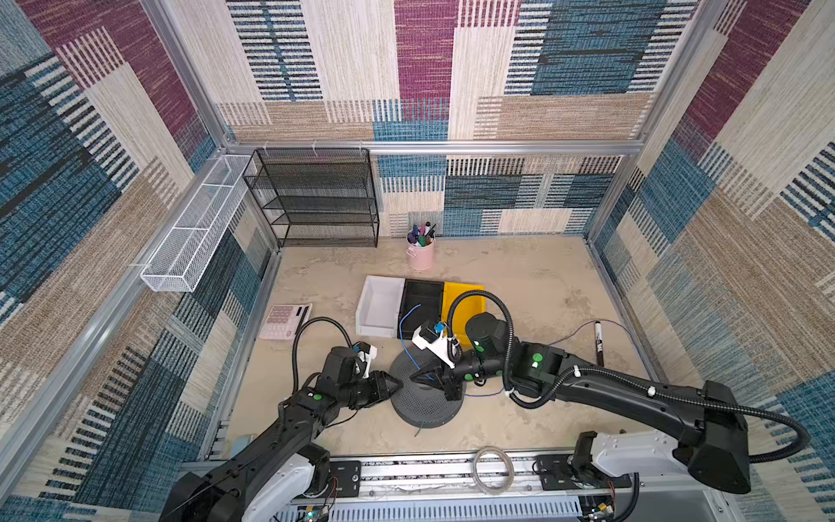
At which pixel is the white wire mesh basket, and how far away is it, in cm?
(178, 264), 71.2 cm
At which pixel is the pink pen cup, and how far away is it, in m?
(422, 258), 1.104 m
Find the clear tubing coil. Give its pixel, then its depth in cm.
(488, 490), 70.9 cm
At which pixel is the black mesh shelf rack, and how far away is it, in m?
(312, 197), 1.128 m
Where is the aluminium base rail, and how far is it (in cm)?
(508, 488), 72.2 cm
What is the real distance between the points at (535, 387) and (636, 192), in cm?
82.4
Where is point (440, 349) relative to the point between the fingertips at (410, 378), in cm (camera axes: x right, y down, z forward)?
5.6, -7.3, -6.9
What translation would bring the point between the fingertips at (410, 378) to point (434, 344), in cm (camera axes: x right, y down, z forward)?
4.5, -8.4, -7.1
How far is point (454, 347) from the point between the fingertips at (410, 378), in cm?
12.6
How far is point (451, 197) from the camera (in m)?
1.149
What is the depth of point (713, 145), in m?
0.753
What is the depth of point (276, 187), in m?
1.072
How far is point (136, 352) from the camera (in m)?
0.654
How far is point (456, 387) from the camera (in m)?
0.599
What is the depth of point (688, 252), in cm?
82.9
